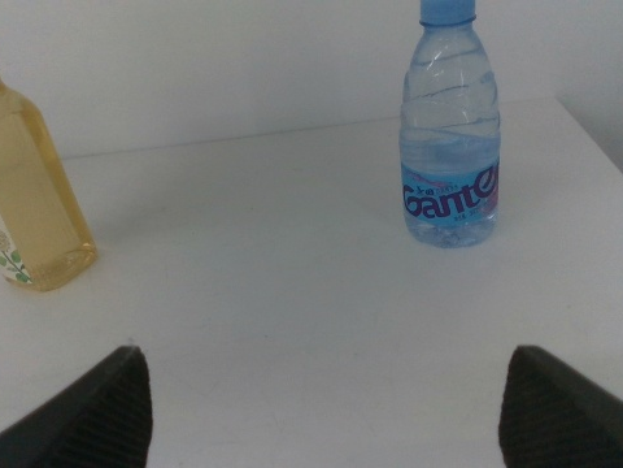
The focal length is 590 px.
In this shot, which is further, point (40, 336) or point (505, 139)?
point (505, 139)

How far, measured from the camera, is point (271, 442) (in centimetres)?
29.1

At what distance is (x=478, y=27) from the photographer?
0.575 metres

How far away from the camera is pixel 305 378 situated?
1.065 ft

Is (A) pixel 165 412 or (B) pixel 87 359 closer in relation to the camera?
(A) pixel 165 412

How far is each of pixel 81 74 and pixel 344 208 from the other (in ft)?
1.046

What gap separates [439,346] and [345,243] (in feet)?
0.410

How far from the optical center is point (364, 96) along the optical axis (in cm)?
60.9

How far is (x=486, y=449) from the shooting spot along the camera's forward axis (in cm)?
27.4

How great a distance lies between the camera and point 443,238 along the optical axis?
1.336 ft

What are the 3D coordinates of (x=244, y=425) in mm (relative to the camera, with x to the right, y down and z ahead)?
(-35, 99, 301)

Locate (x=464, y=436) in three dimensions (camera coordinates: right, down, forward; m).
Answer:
(0.072, 0.095, 0.281)

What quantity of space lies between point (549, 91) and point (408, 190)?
29.0cm

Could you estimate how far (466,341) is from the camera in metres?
0.335

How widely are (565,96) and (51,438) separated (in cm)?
62.9

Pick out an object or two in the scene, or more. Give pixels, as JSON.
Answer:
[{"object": "water bottle", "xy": [448, 130]}]

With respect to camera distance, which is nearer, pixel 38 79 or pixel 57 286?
pixel 57 286

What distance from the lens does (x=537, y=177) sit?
0.484 m
